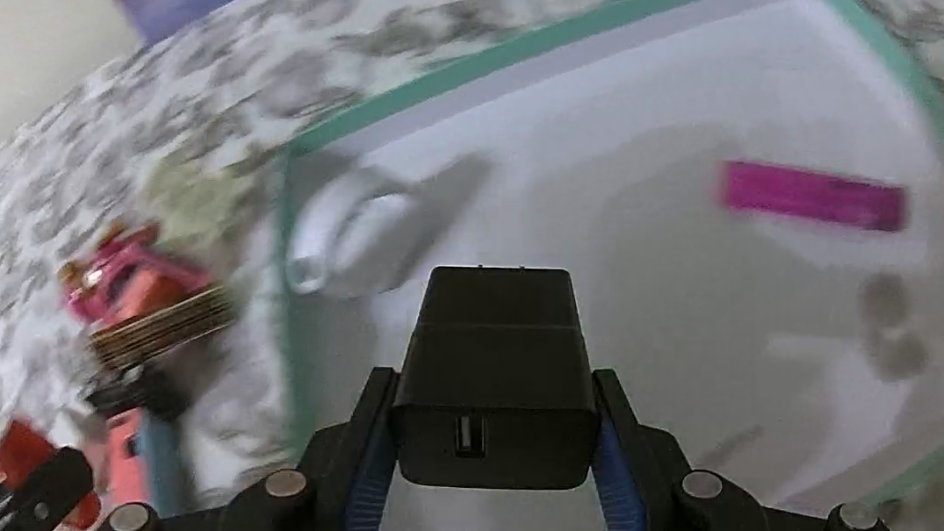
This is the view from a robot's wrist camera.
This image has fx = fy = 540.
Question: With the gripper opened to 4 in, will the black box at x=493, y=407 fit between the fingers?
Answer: yes

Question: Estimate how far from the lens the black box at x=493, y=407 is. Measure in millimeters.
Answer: 97 mm

